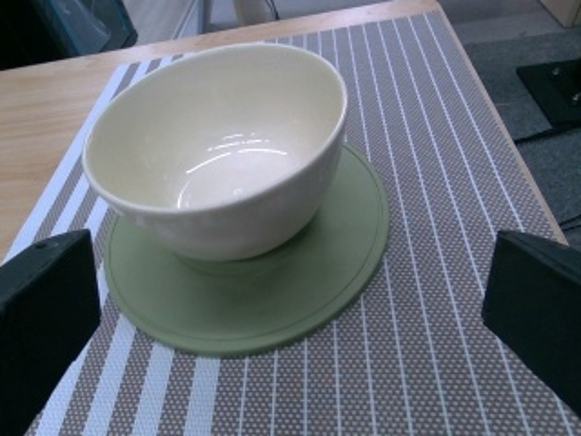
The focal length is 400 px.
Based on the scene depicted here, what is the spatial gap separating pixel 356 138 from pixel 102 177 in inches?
6.14

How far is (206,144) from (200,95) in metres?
0.028

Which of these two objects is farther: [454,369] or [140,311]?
[140,311]

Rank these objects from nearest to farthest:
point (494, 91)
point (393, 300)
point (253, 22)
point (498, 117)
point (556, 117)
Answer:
point (393, 300) → point (498, 117) → point (556, 117) → point (494, 91) → point (253, 22)

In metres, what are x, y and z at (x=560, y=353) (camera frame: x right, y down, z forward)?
(0.049, 0.025, 0.076)

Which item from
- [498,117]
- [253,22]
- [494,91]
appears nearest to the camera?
[498,117]

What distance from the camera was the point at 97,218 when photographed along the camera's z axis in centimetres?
24.4

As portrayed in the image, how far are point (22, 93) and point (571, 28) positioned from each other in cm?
179.3

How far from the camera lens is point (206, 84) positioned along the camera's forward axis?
0.220m

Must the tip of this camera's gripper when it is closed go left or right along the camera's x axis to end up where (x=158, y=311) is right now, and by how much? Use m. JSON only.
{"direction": "left", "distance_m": 0.063}

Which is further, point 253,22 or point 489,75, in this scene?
point 253,22

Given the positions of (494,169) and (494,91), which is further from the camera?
(494,91)

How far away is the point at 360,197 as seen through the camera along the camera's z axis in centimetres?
21.8

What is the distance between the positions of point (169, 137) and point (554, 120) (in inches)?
50.36

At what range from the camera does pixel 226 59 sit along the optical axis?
215mm

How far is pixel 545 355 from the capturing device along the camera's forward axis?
0.079 meters

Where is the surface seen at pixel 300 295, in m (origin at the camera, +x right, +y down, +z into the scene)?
(0.004, 0.036, 0.184)

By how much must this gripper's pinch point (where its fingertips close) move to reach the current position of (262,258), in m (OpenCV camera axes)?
(-0.014, 0.014, 0.087)

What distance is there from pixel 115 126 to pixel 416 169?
166mm

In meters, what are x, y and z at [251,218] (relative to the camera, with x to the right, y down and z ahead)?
(-0.015, 0.000, 0.146)

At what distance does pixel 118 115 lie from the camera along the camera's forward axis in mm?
195

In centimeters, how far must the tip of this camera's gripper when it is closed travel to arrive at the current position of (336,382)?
8.0

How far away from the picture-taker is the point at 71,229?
24.0cm

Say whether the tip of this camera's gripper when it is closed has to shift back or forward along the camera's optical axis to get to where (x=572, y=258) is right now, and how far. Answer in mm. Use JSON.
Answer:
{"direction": "back", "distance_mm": 35}

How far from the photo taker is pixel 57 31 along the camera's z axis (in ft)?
4.305

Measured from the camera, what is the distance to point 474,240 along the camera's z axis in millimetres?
196

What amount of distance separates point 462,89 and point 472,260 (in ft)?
0.452
